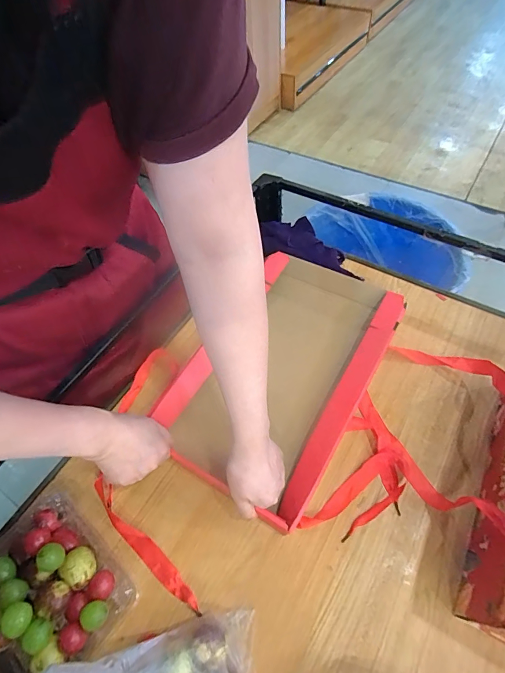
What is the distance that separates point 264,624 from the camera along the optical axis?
421 millimetres

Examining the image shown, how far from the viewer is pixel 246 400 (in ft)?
1.248

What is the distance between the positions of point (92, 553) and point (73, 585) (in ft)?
0.118

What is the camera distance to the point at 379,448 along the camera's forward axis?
516 mm

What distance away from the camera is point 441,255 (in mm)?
1002

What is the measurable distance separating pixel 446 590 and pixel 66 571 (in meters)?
0.455

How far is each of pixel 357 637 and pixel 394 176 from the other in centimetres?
201.8

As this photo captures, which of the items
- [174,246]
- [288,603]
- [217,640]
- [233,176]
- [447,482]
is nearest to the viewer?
[233,176]

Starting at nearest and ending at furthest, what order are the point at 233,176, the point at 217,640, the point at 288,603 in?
the point at 233,176, the point at 217,640, the point at 288,603

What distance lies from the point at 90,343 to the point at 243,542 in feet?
1.108

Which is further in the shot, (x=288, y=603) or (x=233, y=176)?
(x=288, y=603)

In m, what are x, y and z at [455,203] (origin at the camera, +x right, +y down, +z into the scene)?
(1.008, -0.660, 1.769)

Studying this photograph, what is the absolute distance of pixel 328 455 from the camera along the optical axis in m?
0.490

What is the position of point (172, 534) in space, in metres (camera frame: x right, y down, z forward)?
(-0.108, 0.265, 0.478)

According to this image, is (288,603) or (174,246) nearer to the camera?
(174,246)

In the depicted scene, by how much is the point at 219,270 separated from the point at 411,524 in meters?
0.418

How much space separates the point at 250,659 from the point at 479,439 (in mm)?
414

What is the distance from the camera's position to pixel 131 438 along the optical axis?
1.478 feet

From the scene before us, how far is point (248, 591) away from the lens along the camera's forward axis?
43.9 cm

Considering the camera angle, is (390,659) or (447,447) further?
(447,447)

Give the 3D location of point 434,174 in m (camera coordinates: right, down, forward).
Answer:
(0.943, -0.844, 1.851)

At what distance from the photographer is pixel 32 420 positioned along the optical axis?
14.16 inches

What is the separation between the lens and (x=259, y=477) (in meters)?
0.425
